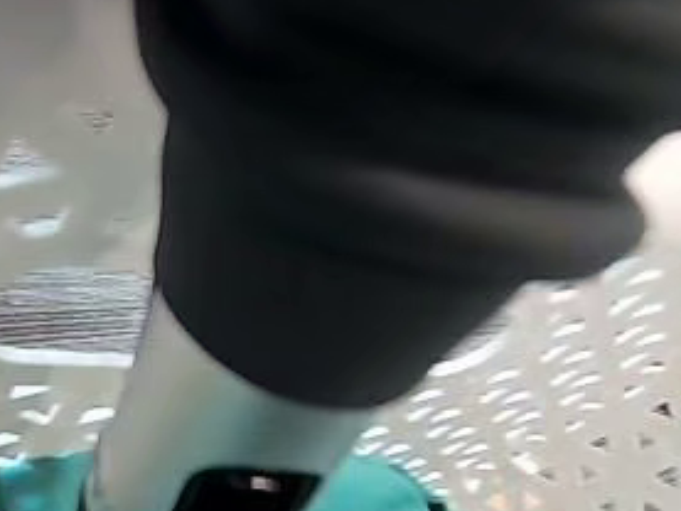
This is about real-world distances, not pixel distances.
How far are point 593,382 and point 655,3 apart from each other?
181 mm

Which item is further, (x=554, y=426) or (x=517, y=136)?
(x=554, y=426)

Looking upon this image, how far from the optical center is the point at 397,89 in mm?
54

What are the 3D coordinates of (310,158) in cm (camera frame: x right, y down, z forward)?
(-0.2, -0.7, 5.5)

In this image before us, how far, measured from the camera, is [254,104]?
54mm

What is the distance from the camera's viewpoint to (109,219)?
86 millimetres

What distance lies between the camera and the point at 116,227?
87 mm

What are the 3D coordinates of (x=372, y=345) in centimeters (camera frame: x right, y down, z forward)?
(0.2, 0.8, 6.7)

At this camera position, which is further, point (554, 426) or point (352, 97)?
point (554, 426)

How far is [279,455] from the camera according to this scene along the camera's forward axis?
0.253 feet

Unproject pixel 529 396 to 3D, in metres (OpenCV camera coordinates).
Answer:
(0.049, 0.038, 0.223)

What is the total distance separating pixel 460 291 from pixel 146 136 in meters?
0.04

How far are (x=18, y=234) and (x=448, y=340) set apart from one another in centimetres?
4.8

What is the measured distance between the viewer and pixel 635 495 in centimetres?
22.4

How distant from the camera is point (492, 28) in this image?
0.05 metres

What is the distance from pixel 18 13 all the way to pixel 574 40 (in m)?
0.04

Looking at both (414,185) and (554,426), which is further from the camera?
(554,426)

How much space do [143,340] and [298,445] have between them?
0.061 ft

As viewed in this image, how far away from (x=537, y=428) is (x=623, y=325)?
0.03m

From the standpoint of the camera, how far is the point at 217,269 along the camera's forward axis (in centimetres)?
6.4

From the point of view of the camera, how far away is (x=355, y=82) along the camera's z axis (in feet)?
0.18
